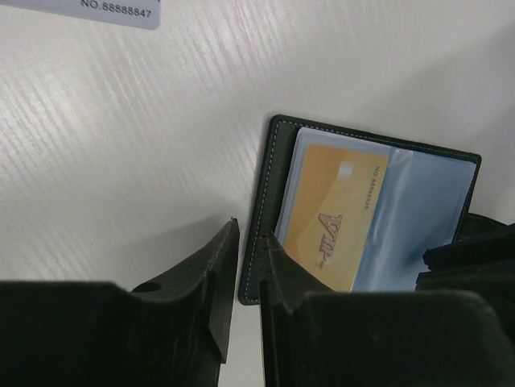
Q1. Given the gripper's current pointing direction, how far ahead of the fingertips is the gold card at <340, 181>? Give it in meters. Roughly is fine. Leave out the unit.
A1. 0.03

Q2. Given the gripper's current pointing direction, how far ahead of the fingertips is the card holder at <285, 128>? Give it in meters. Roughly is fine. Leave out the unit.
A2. 0.05

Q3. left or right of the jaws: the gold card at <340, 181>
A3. right

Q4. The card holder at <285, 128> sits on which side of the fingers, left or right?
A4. right

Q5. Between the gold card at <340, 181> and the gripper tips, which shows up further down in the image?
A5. the gripper tips

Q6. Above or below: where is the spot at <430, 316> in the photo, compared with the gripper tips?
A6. below

